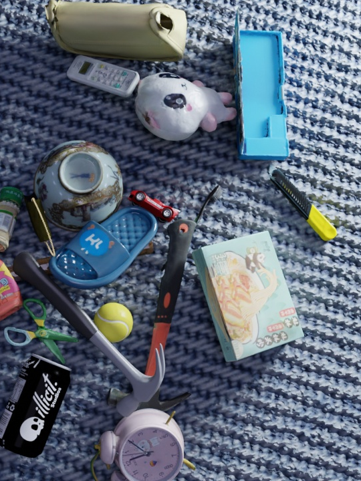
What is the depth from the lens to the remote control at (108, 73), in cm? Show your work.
Edge pixels: (70, 65), (136, 86)
True span across the view: about 12.3 cm
Span in the image = sqrt((136 - 70)^2 + (86 - 65)^2) = 69 px
Focal length: about 610 px
Distance from the camera = focal length * true span / span in the image = 610 * 12.3 / 69 = 108.7 cm
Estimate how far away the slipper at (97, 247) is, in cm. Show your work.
Edge pixels: (67, 285), (146, 209)
True span across the view: about 17.8 cm
Span in the image = sqrt((146 - 67)^2 + (285 - 209)^2) = 110 px
Distance from the camera = focal length * true span / span in the image = 610 * 17.8 / 110 = 98.7 cm
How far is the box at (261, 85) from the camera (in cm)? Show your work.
Edge pixels: (237, 11), (244, 159)
True span across the view: about 26.2 cm
Span in the image = sqrt((244 - 237)^2 + (159 - 11)^2) = 148 px
Distance from the camera = focal length * true span / span in the image = 610 * 26.2 / 148 = 108.0 cm
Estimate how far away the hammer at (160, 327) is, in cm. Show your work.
Edge pixels: (171, 223), (162, 410)
True span across the view: about 31.6 cm
Span in the image = sqrt((171 - 162)^2 + (410 - 223)^2) = 187 px
Distance from the camera = focal length * true span / span in the image = 610 * 31.6 / 187 = 103.1 cm
